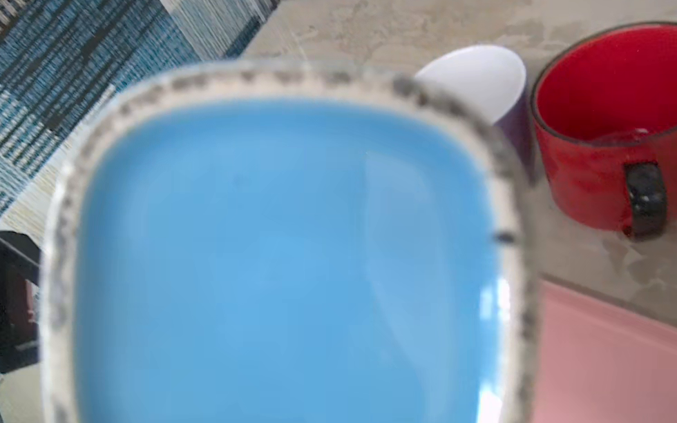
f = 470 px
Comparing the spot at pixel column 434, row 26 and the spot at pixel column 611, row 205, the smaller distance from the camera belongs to the spot at pixel column 611, row 205.
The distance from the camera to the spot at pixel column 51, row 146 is 61.7 cm.
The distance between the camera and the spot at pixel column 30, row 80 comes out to 58.3 cm.
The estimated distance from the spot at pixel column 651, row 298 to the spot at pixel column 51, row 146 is 68.3 cm.
